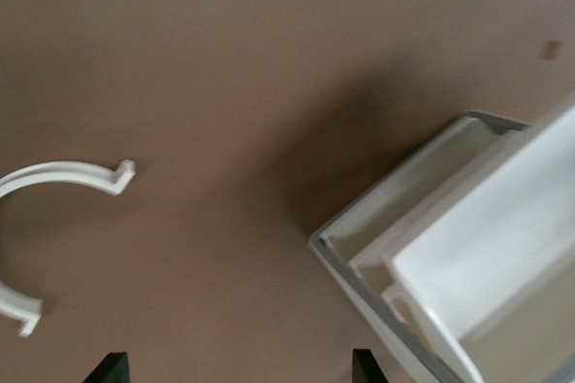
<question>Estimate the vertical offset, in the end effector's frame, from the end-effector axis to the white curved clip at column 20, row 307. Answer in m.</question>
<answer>0.041 metres down</answer>
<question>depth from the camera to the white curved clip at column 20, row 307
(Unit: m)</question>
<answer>0.351 metres</answer>
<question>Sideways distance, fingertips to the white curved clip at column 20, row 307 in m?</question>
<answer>0.221 metres to the left</answer>
